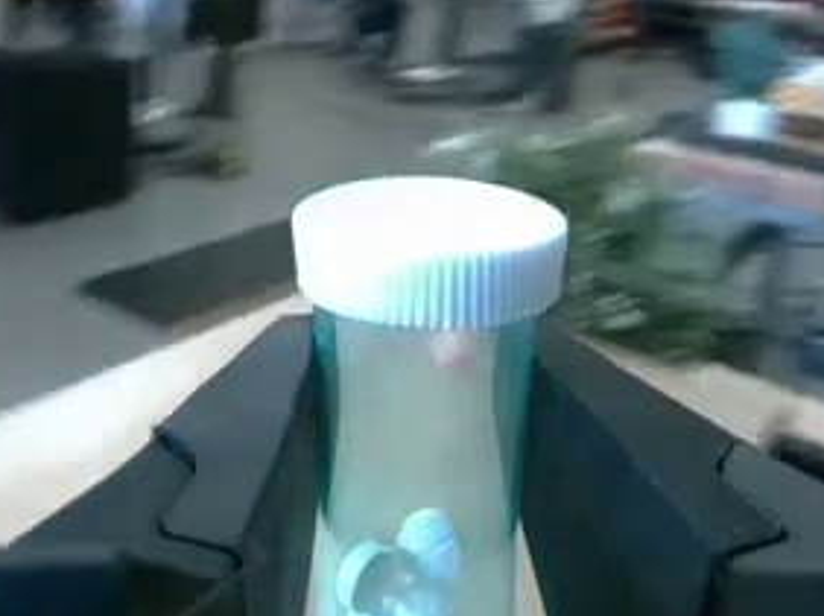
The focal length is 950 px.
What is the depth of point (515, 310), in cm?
9.4
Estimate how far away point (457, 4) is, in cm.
536.3
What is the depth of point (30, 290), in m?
2.77
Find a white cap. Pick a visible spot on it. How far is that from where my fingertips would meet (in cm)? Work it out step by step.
Where the fingertips would meet: pixel (429, 365), depth: about 11.0 cm
White cap: pixel (430, 252), depth: about 9.2 cm
Forward = object depth - fingertip depth = 9.2 - 11.0 = -1.8 cm
Right of the fingertips: about -0.2 cm
Down from the fingertips: about -1.4 cm
Total distance = sqrt(forward^2 + right^2 + down^2) = sqrt((-1.8)^2 + (-0.2)^2 + (-1.4)^2) = 2.3 cm
